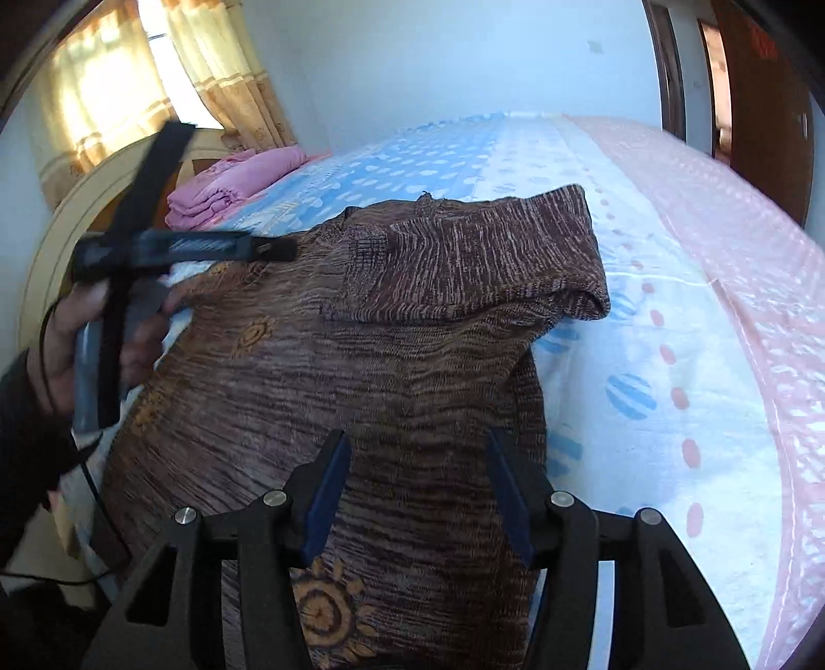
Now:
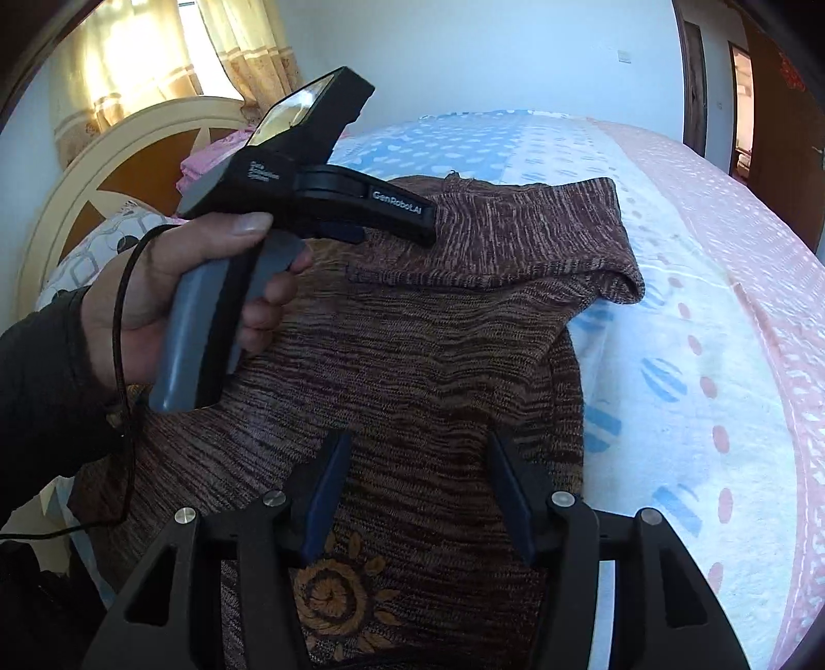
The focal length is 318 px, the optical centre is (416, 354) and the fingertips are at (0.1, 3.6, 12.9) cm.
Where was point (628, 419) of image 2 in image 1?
[591, 442]
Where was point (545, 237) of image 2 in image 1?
[511, 257]
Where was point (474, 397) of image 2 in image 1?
[439, 432]
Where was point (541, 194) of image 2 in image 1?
[509, 209]
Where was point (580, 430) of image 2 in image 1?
[544, 458]
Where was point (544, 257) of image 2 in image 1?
[510, 279]
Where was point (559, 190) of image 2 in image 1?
[527, 204]
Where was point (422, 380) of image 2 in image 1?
[392, 417]
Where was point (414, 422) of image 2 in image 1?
[386, 457]
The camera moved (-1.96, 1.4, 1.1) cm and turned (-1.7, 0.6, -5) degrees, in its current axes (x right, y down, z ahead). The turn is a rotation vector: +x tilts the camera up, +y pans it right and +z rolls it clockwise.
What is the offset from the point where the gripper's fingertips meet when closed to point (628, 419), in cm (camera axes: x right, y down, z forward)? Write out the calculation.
In image 1: (591, 442)
Lens distortion: too large to triangulate
Depth by eye ≈ 11.7 cm
Right of the camera ≈ 9.5 cm
Down from the camera ≈ 2.9 cm
From the fingertips = (right, down, depth) - fingertips = (9.5, 2.9, 11.7) - (0.1, 3.6, 12.9) = (9.4, -0.7, -1.2) cm
Between the fingers? no
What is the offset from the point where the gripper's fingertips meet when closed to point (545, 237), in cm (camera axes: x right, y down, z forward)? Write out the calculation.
In image 1: (511, 257)
Lens distortion: too large to triangulate
Depth by eye ≈ 20.6 cm
Right of the camera ≈ 9.4 cm
Down from the camera ≈ -8.5 cm
From the fingertips = (right, down, depth) - fingertips = (9.4, -8.5, 20.6) - (0.1, 3.6, 12.9) = (9.3, -12.1, 7.7) cm
Between the fingers? no
